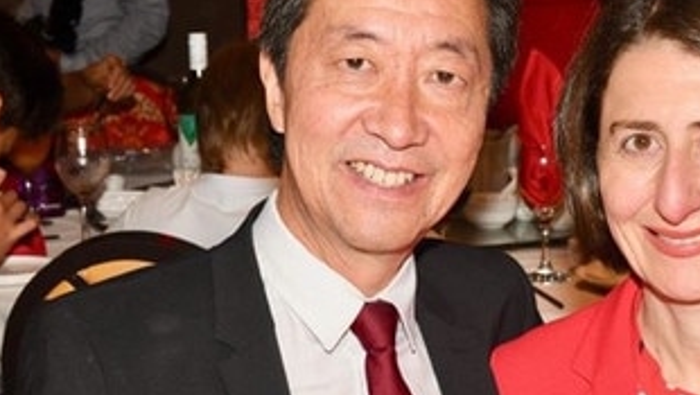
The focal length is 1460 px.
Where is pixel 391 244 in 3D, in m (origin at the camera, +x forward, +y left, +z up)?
(1.61, -0.05, -0.05)

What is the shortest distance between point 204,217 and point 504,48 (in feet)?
4.04

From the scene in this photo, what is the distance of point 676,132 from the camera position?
1.58m

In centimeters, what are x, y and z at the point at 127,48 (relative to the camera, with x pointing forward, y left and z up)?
(556, 83, 56)

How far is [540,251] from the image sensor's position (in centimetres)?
312

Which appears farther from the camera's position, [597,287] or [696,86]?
[597,287]

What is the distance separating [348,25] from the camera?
159 centimetres

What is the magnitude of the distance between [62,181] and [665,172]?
7.24ft

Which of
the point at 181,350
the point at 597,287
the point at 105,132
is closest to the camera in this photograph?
the point at 181,350

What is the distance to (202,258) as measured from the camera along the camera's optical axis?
5.49 feet

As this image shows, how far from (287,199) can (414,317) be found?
0.21 metres

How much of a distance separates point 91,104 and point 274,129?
280 cm

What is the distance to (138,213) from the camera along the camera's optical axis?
296cm

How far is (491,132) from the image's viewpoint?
3.45 m

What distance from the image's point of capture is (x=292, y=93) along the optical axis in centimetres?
165

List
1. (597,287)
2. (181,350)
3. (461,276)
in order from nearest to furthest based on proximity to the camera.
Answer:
(181,350), (461,276), (597,287)

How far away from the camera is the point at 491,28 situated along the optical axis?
5.50 feet

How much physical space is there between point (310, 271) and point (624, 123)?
15.4 inches

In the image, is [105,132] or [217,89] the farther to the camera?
[105,132]

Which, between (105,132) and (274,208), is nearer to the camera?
(274,208)

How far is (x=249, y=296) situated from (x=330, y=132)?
0.20 meters

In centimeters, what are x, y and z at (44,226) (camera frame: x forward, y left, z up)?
(358, 74, -7)

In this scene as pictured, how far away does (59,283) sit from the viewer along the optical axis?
2334mm
